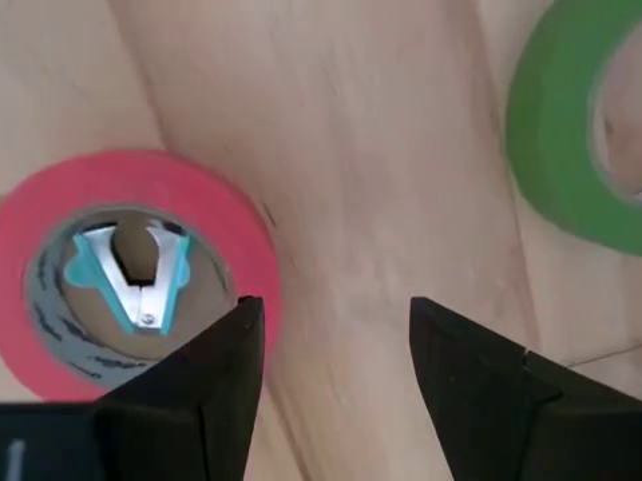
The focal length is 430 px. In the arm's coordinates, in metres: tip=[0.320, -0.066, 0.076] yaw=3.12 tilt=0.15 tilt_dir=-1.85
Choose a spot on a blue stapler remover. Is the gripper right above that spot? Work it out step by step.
Blue stapler remover: at (147, 303)
Spot straight below the gripper: (316, 247)
Offset right in the picture ≈ -0.072 m
Offset up in the picture ≈ -0.020 m
Picture right, in the arm's axes = (cos(yaw), sin(yaw)) = (cos(3.12), sin(3.12)) = (-1.000, 0.022)
Picture up, in the arm's axes = (-sin(yaw), cos(yaw)) = (-0.022, -1.000)
Move = offset right × picture right + offset up × picture up = -0.072 × (-1.000, 0.022) + (-0.020) × (-0.022, -1.000) = (0.072, 0.018) m
Goal = tip + move = (0.320, -0.066) + (0.072, 0.018) = (0.392, -0.048) m
Length of the move = √(0.072² + 0.018²) = 0.074 m
Lined up (within 0.02 m)? 0.074 ≥ 0.02, so no
